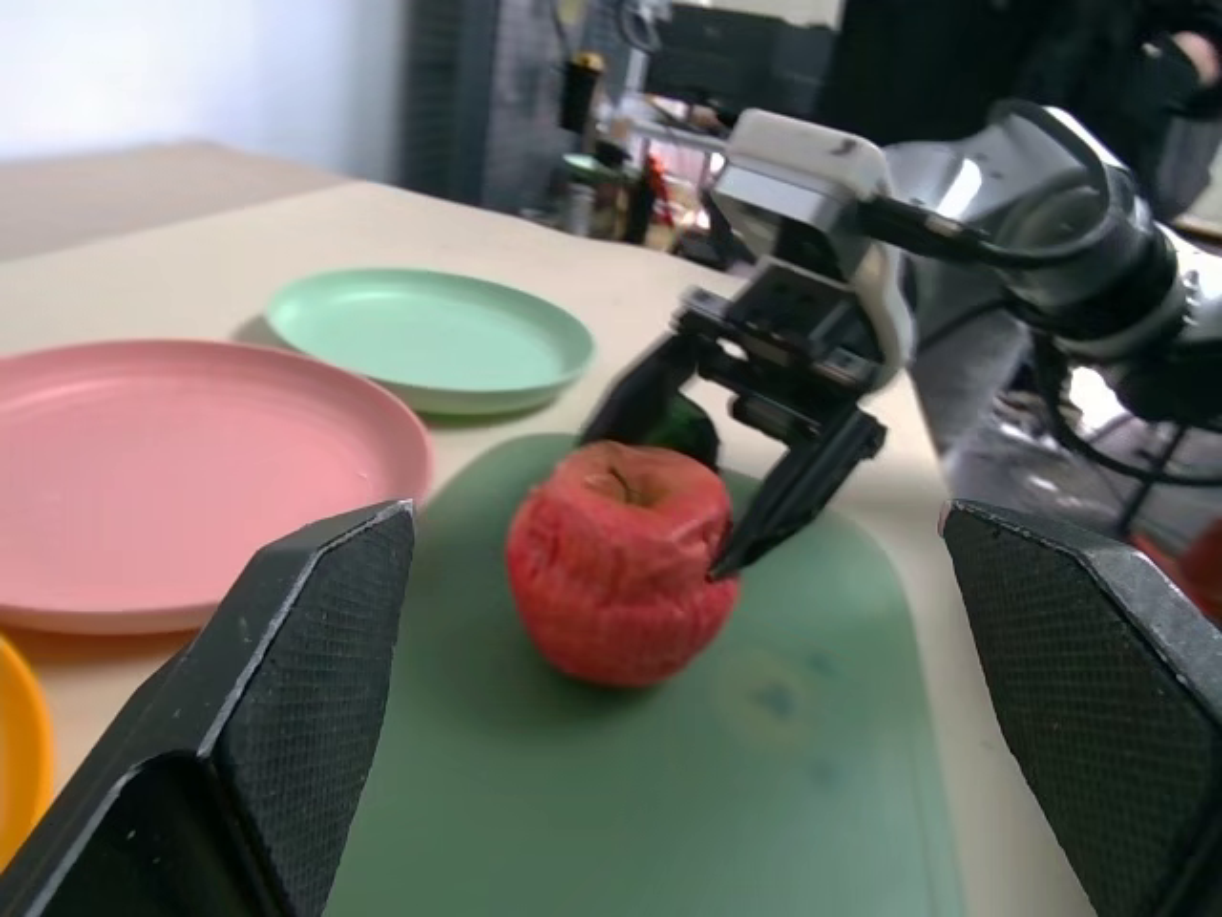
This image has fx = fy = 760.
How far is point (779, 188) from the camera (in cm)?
21.4
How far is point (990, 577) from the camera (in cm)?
8.9
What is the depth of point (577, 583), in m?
0.223
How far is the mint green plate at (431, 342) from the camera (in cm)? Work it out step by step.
Physical size: about 18.3 cm
Edges: (269, 324), (591, 360)
Apparent size = sqrt((591 - 269)^2 + (360 - 324)^2) = 324 px
Depth = focal length * physical size / apparent size = 760 * 18.3 / 324 = 42.9 cm
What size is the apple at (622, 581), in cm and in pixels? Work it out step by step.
Physical size: about 7.8 cm
Edges: (610, 443), (632, 684)
Apparent size = sqrt((632 - 610)^2 + (684 - 443)^2) = 242 px
